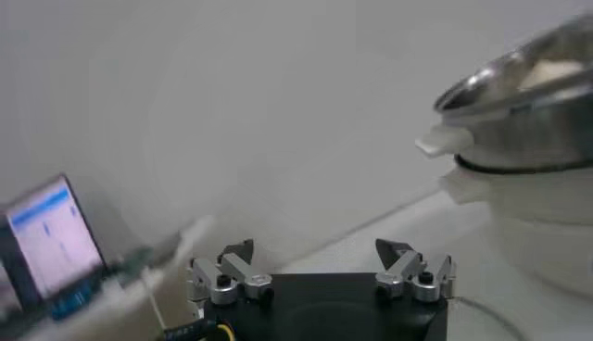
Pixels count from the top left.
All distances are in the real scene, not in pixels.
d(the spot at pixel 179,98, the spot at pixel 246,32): 8.3 inches
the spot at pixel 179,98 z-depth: 27.5 inches
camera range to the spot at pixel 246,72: 26.5 inches
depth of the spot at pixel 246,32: 25.8 inches
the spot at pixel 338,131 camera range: 26.8 inches
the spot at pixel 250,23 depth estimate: 25.7 inches
